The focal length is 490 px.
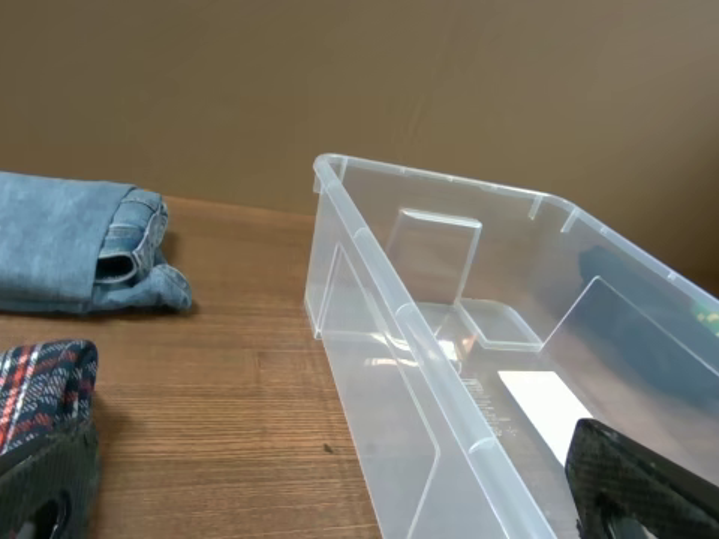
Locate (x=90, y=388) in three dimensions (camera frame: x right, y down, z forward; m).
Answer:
(-0.145, 0.064, 0.254)

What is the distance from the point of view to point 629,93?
0.635 m

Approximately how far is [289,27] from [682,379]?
0.472m

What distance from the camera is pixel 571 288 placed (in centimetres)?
46.6

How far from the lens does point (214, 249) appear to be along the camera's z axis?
0.484m

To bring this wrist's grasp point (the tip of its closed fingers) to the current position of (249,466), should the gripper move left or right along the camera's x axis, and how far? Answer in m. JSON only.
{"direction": "left", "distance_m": 0.060}

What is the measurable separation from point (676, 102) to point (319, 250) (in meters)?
0.565

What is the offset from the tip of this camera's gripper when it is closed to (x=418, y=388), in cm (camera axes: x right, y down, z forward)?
(2.9, 1.4, 10.3)

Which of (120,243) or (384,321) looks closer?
(384,321)

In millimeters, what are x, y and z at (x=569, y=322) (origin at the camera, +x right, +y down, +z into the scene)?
(196, 50, 464)

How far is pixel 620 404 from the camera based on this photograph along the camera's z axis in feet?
1.324

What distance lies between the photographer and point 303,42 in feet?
1.676

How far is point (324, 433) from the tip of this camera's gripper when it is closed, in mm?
239

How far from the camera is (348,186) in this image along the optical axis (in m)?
0.424

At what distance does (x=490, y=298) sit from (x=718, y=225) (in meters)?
0.514

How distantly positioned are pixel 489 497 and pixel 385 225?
334mm

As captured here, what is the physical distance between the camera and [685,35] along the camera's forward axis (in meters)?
0.608

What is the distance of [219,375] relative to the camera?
0.341 m

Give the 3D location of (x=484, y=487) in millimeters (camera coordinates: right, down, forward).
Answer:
(37, 64, 144)

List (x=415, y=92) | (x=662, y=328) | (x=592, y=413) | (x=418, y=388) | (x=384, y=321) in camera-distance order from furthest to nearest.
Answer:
(x=415, y=92) > (x=592, y=413) > (x=662, y=328) > (x=384, y=321) > (x=418, y=388)

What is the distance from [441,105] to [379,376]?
0.416 m

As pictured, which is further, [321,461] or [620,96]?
[620,96]

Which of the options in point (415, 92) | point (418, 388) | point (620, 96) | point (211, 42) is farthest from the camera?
point (620, 96)

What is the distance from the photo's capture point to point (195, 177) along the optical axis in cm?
56.1

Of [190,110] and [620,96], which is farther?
[620,96]

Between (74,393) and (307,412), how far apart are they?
0.491 feet

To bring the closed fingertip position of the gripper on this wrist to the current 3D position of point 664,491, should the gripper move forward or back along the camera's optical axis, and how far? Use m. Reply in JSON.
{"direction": "back", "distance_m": 0.025}
